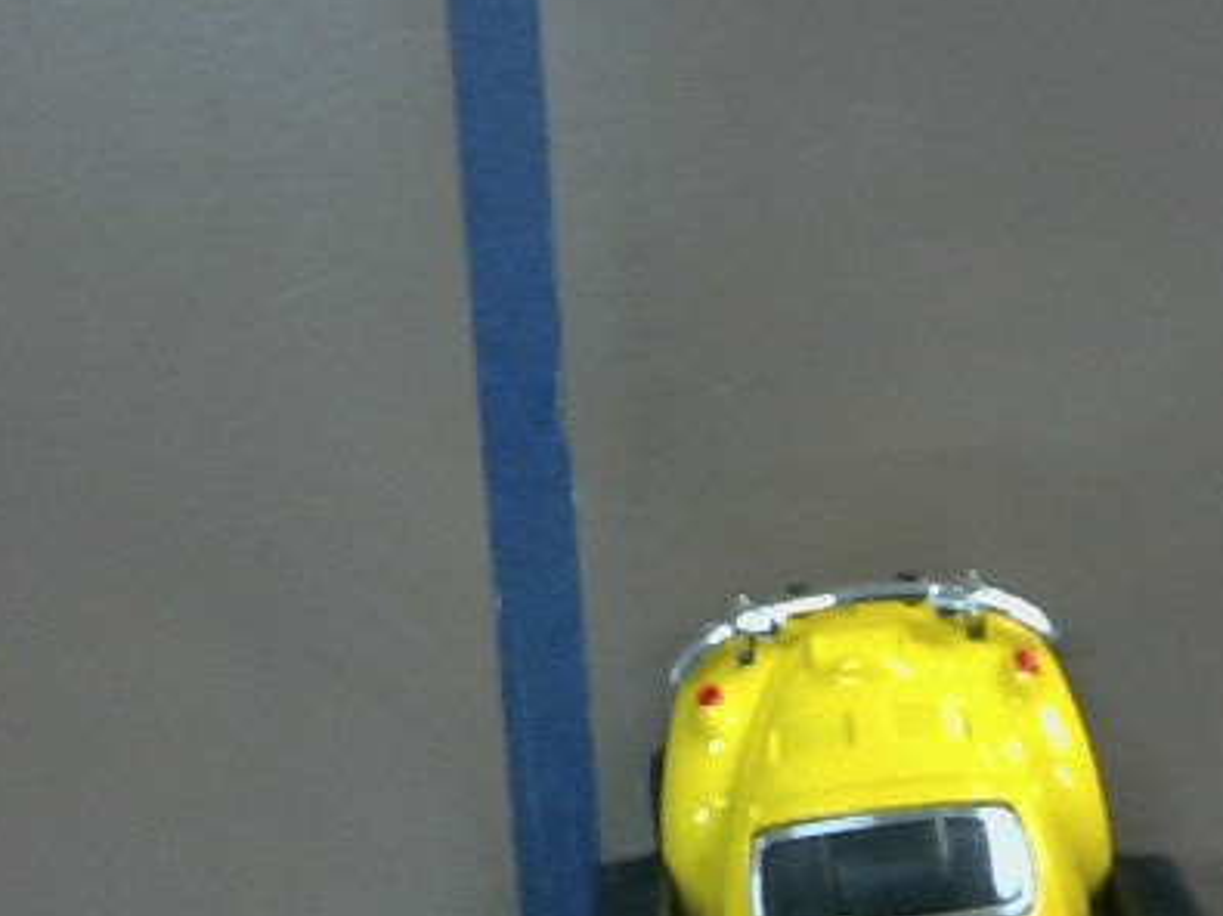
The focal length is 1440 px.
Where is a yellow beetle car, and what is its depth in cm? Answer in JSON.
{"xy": [880, 799], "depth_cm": 13.7}
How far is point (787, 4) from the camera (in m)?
0.158
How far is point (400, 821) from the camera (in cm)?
16.9
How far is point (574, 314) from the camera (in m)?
0.162
